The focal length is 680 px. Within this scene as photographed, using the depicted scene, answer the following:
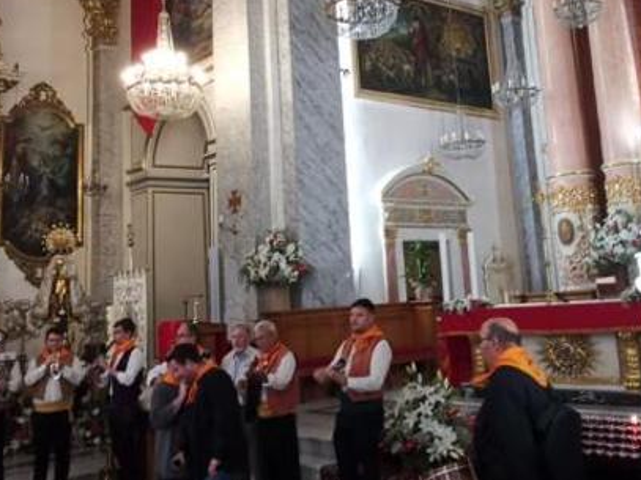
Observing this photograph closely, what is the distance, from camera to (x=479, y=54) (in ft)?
41.8

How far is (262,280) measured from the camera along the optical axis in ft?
29.9

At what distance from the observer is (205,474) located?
13.7 feet

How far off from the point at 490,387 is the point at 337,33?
8.08 meters

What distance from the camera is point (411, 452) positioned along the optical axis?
4830 mm

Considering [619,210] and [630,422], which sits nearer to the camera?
[630,422]

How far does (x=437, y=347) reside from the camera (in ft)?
32.9

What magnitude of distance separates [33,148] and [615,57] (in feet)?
33.3

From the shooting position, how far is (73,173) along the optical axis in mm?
13014

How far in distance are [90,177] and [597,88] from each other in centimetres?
918

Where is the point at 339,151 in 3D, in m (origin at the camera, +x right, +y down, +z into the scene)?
(0.30, -1.30, 10.04)

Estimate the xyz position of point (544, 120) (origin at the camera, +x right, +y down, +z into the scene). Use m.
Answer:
(4.14, -2.21, 12.27)

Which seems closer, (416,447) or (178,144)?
(416,447)

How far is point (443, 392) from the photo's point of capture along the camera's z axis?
4.86m

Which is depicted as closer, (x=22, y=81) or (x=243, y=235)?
(x=243, y=235)

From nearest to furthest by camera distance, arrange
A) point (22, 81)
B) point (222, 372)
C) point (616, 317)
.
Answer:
point (222, 372) < point (616, 317) < point (22, 81)

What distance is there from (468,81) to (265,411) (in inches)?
353

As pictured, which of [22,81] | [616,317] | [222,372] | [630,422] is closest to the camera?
[630,422]

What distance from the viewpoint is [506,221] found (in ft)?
41.1

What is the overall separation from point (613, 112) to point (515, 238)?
3040 mm

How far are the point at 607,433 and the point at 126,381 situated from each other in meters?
4.19

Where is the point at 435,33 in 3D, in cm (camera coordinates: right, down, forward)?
(210, -372, 1211)

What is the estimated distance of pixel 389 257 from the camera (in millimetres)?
10853
